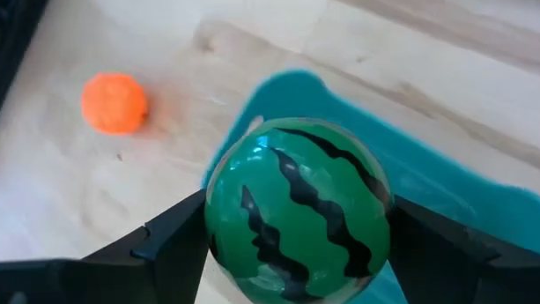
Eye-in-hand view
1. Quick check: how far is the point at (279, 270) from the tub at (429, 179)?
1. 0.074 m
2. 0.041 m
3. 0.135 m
3.
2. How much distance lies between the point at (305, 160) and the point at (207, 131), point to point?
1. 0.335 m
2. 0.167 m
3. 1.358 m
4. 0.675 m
2.
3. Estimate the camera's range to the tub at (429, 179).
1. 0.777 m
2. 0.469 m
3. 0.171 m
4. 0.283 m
3.
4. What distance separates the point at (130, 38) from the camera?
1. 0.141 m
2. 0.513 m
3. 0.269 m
3.
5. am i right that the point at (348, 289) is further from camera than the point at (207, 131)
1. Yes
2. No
2.
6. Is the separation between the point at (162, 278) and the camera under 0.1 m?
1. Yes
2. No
1.
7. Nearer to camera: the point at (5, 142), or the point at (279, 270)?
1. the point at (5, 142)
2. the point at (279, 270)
2.
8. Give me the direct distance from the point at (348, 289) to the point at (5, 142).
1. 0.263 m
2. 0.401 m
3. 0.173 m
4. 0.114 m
2.
